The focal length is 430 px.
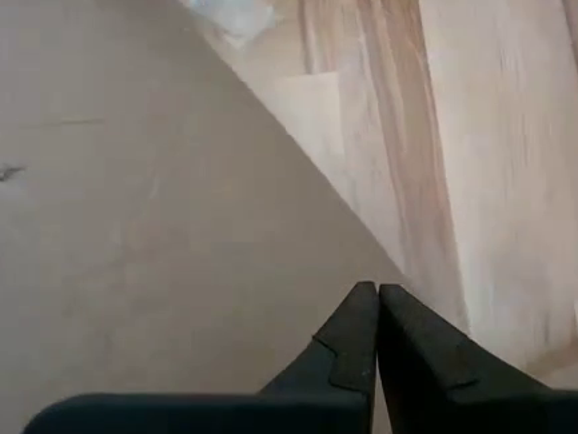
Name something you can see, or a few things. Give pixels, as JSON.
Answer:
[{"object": "cardboard panel", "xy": [179, 214]}]

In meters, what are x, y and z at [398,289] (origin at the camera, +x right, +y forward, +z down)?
(0.025, 0.097, 0.017)

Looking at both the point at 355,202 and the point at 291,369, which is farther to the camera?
the point at 355,202

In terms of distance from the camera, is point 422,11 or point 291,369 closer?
point 291,369

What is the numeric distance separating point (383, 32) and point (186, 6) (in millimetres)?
103

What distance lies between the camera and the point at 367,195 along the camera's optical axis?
0.625 ft

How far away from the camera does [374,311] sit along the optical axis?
0.084 m

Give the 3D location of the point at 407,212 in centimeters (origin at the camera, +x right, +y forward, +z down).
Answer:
(5.2, 18.6, -0.2)

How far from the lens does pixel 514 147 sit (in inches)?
7.30

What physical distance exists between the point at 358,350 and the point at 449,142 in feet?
0.487

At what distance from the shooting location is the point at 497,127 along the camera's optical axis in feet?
0.621

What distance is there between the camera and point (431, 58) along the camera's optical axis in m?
0.203

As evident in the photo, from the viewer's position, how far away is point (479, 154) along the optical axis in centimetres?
18.7

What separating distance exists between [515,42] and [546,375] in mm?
153

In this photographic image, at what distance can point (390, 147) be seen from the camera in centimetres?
19.5

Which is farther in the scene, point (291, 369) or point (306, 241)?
point (306, 241)

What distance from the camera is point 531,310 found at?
0.548 feet

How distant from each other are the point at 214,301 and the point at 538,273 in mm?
136
